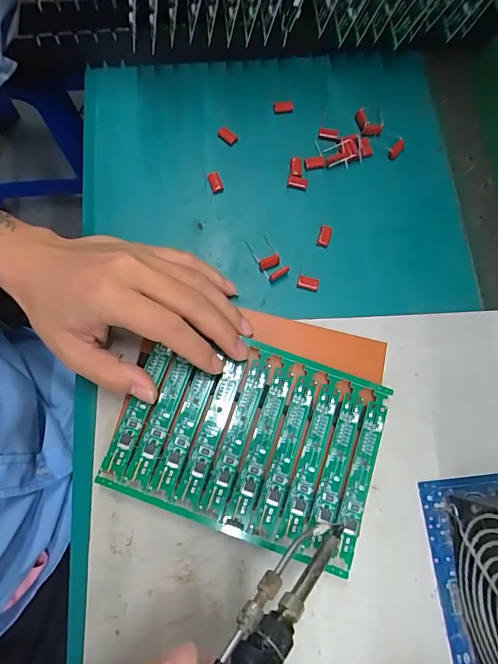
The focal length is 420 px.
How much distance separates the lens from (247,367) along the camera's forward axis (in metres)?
0.289

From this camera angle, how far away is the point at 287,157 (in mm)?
342

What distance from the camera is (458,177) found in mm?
345

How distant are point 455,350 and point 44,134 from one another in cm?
117.9

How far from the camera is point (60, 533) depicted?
427 millimetres

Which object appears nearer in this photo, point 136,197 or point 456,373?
point 456,373

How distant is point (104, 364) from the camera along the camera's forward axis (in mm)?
262

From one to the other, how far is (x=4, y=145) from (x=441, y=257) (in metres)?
1.207

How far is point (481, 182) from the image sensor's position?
0.344 m

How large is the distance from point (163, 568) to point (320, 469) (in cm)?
11.7

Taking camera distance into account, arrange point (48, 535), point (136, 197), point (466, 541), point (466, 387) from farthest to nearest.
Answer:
point (48, 535), point (136, 197), point (466, 387), point (466, 541)

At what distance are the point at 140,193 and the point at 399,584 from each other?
33.6 cm

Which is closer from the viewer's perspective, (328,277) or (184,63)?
(328,277)

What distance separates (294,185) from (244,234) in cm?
6.0

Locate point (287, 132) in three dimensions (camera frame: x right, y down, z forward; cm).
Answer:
(3.2, -16.8, 34.8)

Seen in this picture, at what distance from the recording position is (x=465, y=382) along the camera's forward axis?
0.302 metres

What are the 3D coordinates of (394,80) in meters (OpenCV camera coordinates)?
(0.126, -0.218, 0.358)

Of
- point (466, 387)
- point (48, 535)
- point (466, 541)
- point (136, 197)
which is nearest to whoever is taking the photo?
point (466, 541)

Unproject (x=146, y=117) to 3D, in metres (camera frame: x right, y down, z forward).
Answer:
(-0.086, -0.180, 0.344)

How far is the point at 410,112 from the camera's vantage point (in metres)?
0.351

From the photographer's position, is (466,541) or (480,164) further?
(480,164)

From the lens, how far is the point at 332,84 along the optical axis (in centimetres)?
35.5

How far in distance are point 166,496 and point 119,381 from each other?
0.078 meters
